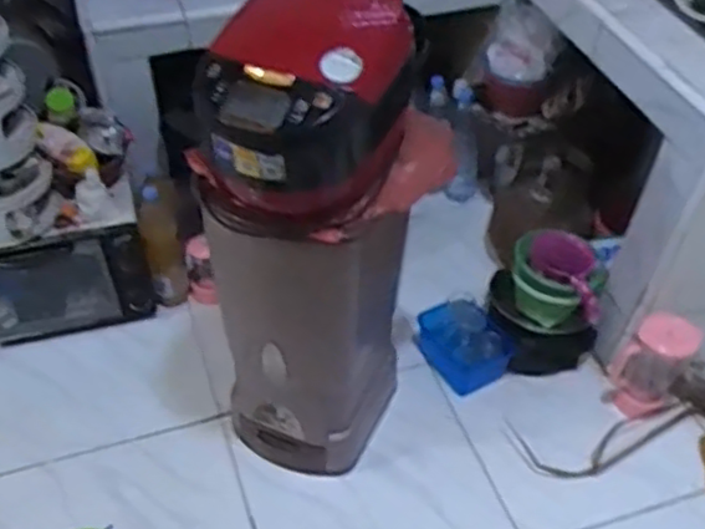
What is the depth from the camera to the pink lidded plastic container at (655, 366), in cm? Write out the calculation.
Edge pixels: (678, 315), (622, 416)
True size parallel to the image plane ≈ 24.0 cm
Size in the image = √((678 − 622)² + (416 − 315)²) = 115 px
Focal length ≈ 770 px
Distance from the camera = focal length × true size / size in the image = 770 × 24.0 / 115 = 160.7 cm
